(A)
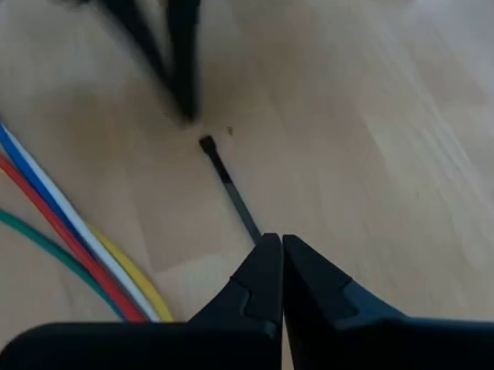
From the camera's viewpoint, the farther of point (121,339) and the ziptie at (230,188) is the ziptie at (230,188).
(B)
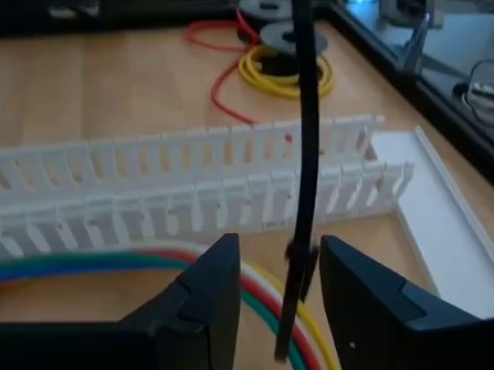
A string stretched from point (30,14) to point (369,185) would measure 16.0 in.
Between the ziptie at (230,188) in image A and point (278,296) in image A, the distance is 4.9 in.
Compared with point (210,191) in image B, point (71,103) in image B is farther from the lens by 4.8 in.
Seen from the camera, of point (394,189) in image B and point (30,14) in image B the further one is point (30,14) in image B.
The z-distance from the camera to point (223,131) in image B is 9.2 in.
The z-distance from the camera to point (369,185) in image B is 8.8 in.
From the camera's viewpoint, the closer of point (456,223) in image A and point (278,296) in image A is point (278,296) in image A.
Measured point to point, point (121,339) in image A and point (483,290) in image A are 7.6 in apart.
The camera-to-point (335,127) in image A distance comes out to 8.0 in.
